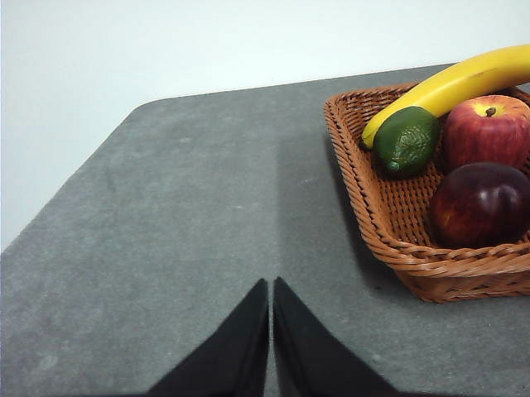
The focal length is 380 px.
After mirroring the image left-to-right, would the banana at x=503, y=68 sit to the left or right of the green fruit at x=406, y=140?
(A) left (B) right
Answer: A
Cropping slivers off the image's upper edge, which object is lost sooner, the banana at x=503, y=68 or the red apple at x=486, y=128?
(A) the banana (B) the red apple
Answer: A
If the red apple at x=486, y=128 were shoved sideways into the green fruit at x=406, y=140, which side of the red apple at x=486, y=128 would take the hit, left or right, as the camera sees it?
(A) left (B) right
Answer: A
